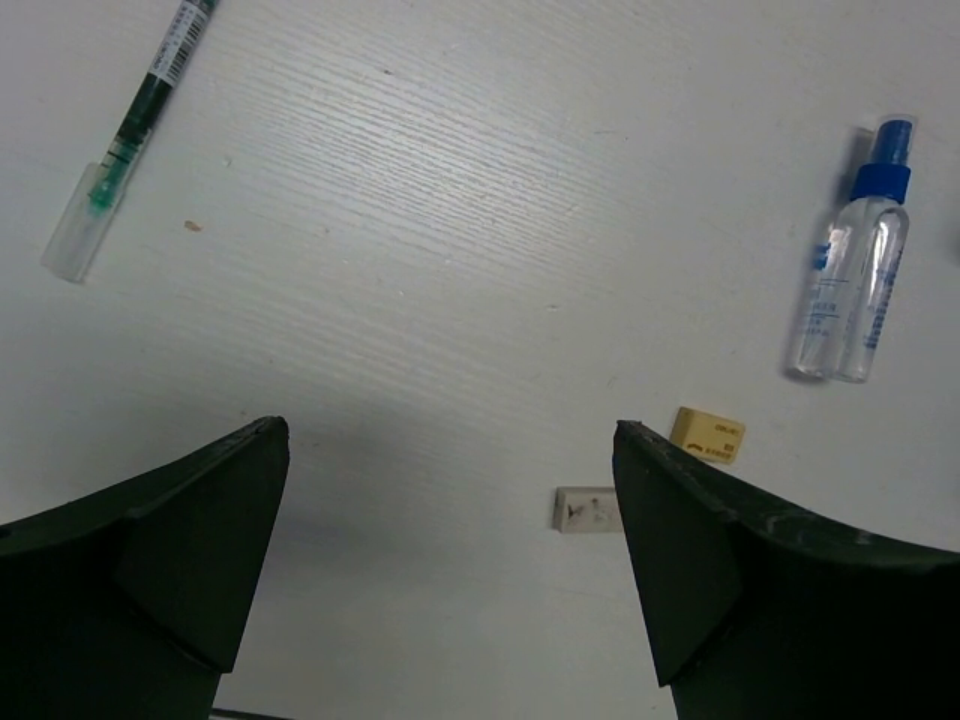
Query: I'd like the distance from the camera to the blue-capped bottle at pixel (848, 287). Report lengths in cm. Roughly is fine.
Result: roughly 29 centimeters
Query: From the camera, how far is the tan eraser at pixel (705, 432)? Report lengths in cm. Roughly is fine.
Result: roughly 29 centimeters
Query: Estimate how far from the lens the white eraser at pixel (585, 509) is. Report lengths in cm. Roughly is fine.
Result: roughly 29 centimeters
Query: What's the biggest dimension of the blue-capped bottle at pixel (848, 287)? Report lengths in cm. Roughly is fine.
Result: roughly 13 centimeters
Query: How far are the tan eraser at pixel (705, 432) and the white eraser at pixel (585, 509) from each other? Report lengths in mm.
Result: roughly 71 millimeters
